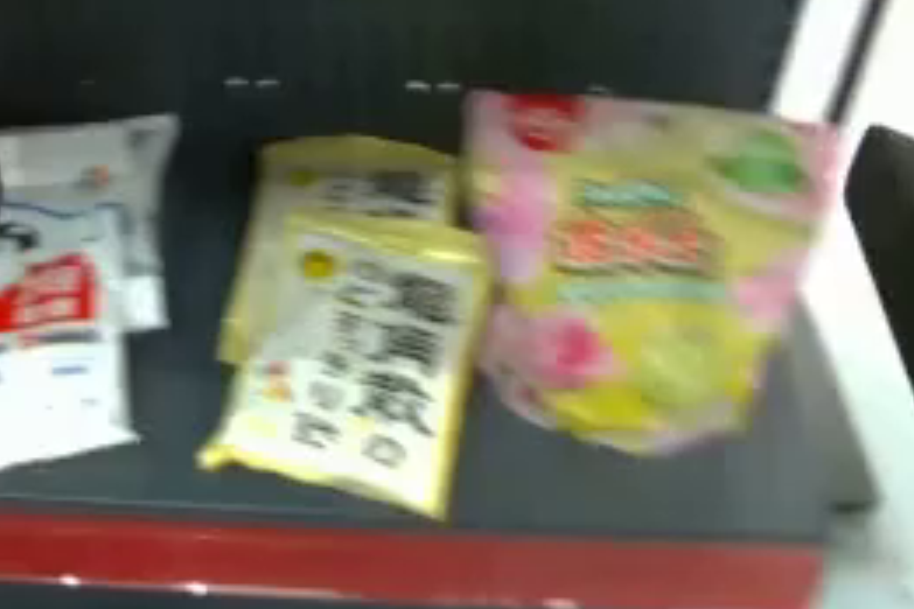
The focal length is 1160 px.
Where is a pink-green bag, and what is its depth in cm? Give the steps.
Position in the image: (649, 260)
Edge pixels: (490, 263), (797, 294)
Size in pixels = √((797 − 490)² + (294 − 263)²) = 309 px
Physical size ≈ 15.5 cm
Distance = focal length × physical size / size in pixels = 1160 × 15.5 / 309 = 58.2 cm
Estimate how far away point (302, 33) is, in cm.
77.0
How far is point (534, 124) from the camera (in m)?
0.57
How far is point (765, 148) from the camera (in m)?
0.55
